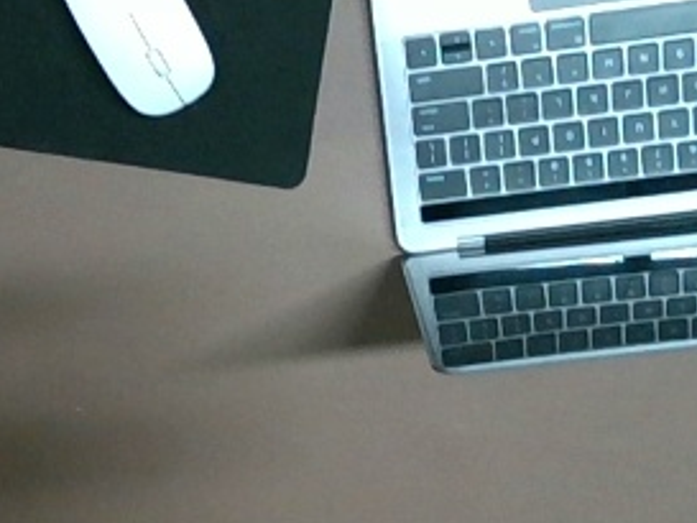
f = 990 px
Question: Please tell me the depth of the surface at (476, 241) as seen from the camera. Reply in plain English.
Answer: Judging by eye, the surface at (476, 241) is 22.3 in from the camera.

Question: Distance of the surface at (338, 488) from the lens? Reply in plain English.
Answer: The surface at (338, 488) appears at a camera distance of 23.6 in.

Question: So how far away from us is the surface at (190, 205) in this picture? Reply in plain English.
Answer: From the viewpoint of this photo, the surface at (190, 205) is 22.2 in away.

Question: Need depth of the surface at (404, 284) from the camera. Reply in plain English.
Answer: Relative to the camera, the surface at (404, 284) sits at a depth of 22.6 in.

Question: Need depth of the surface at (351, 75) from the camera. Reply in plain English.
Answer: The distance from the camera to the surface at (351, 75) comes out to 21.8 in.

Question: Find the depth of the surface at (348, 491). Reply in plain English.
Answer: Measured from the camera, the surface at (348, 491) is 23.6 in away.

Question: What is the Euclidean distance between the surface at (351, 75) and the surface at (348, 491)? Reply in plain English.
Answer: Measured point to point, the surface at (351, 75) and the surface at (348, 491) are 9.7 in apart.

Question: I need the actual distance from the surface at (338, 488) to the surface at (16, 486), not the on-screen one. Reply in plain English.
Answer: Going straight from the surface at (338, 488) to the surface at (16, 486) covers 7.8 in.

